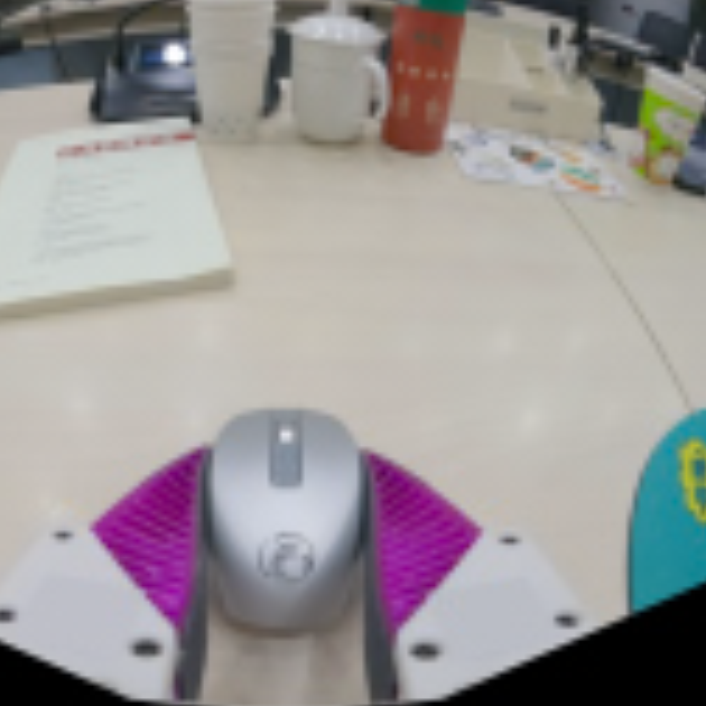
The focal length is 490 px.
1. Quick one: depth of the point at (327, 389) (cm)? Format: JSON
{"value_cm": 24.6}
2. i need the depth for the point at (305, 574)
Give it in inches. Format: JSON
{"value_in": 5.0}
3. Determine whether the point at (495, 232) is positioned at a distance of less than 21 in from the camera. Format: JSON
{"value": true}
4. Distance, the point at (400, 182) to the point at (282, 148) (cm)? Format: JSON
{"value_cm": 11.5}
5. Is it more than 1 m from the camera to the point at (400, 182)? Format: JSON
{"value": false}
